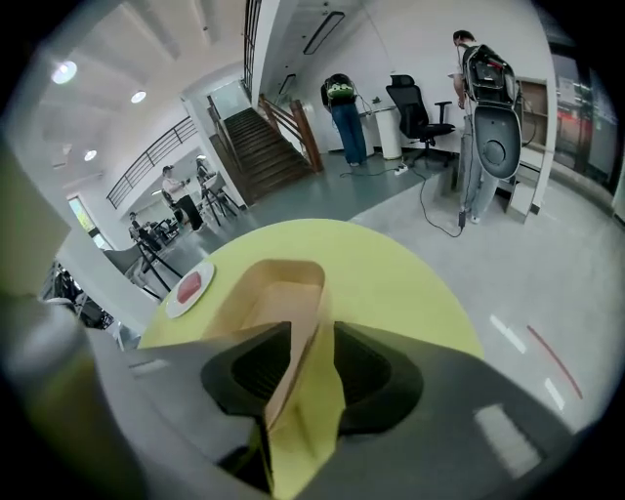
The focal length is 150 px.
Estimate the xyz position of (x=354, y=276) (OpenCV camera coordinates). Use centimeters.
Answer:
(5.0, 3.2, 17.2)

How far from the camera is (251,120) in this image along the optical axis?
3.61 metres

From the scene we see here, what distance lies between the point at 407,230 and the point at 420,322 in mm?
1310

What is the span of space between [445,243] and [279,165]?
2966 mm

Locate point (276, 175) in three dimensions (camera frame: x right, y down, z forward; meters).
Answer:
(-0.674, -1.444, 2.625)

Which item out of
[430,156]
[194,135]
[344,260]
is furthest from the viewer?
[194,135]

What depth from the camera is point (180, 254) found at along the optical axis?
7.301 ft

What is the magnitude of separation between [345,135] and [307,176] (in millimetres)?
995

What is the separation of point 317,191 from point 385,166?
0.97 metres

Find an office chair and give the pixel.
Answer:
(420, 107)

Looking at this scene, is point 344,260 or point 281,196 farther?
point 281,196

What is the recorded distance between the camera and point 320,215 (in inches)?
49.78

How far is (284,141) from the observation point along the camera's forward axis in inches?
116.75

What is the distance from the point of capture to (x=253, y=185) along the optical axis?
102.66 inches

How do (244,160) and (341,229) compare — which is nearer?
(341,229)

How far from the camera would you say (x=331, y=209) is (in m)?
1.27

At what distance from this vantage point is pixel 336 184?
172.3 centimetres

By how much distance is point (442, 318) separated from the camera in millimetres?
100
